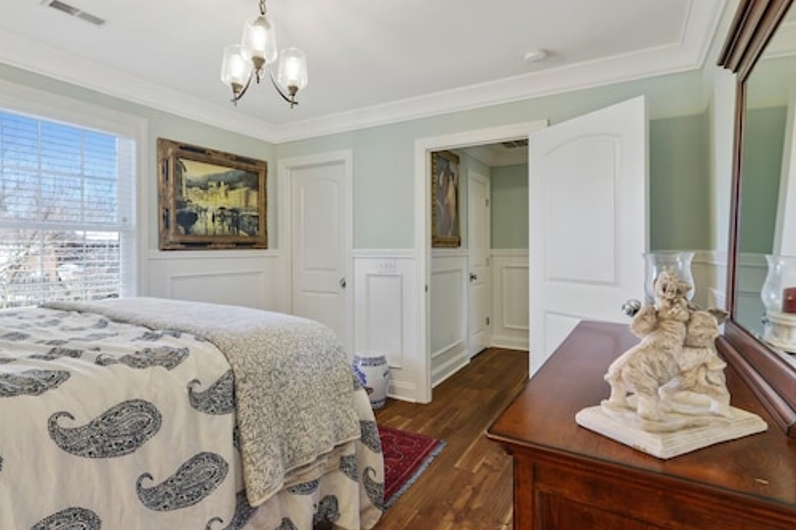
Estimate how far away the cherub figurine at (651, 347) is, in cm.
79.5
